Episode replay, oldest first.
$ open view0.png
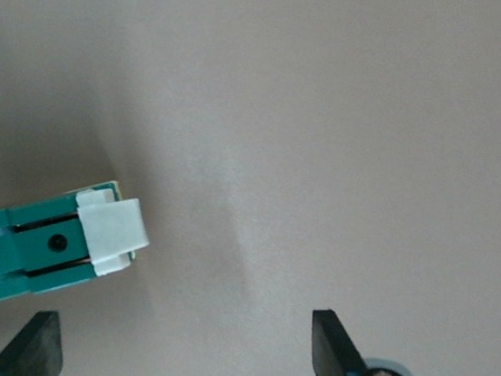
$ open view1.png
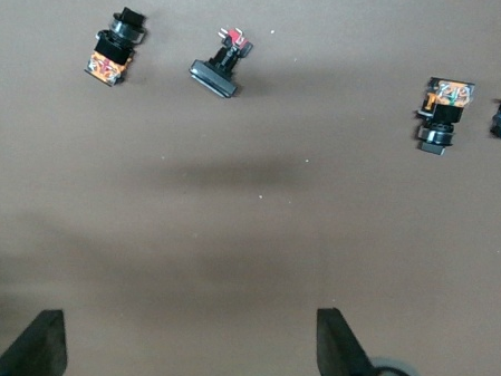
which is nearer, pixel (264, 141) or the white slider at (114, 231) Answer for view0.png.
white slider at (114, 231)
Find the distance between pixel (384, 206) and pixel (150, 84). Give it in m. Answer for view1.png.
0.303
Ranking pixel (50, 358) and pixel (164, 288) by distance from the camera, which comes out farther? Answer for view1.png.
pixel (164, 288)
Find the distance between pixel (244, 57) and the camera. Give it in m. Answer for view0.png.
0.262
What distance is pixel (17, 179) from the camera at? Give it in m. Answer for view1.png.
0.501
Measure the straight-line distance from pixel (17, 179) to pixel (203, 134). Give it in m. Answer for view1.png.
0.236
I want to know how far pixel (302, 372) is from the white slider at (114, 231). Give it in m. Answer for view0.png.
0.156
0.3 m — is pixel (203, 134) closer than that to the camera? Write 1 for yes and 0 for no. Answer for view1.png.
0
